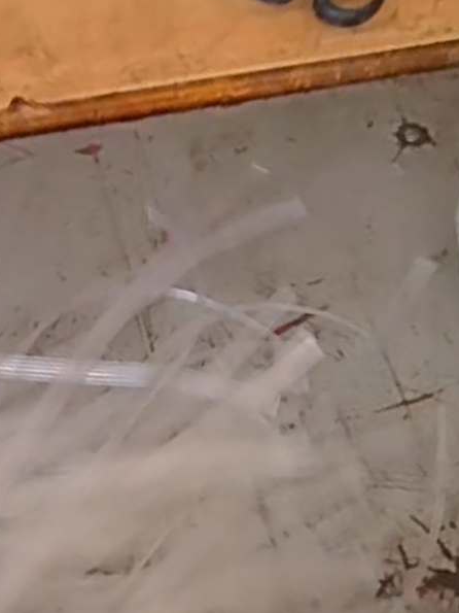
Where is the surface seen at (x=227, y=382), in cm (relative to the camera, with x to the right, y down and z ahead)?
(-0.1, 3.0, 30.4)

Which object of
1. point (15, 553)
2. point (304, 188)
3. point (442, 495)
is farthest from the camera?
point (304, 188)

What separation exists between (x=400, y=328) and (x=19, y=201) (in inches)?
7.00

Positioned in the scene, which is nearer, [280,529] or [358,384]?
[280,529]

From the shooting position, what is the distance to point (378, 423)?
0.991ft

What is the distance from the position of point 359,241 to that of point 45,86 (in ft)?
0.55

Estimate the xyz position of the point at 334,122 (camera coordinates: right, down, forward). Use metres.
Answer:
(0.052, -0.091, 0.389)

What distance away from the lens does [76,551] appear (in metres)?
0.26

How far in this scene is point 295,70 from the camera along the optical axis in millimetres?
399

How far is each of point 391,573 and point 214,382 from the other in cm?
9.5

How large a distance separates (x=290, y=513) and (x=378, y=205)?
155 mm

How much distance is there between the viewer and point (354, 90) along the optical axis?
1.323 ft

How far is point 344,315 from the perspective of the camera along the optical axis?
32.9 cm

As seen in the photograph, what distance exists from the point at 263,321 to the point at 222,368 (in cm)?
2.5

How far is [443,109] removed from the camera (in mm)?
399

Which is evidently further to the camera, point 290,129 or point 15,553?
point 290,129

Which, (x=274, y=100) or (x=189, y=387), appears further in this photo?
(x=274, y=100)

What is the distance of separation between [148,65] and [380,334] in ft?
0.59

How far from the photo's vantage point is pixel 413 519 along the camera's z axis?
282 millimetres

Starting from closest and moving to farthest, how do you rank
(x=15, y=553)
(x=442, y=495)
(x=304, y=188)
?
(x=15, y=553) < (x=442, y=495) < (x=304, y=188)

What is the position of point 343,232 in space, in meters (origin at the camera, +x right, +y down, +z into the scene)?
(0.051, -0.033, 0.353)

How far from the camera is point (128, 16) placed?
40.6cm

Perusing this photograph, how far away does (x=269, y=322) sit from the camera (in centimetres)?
31.5
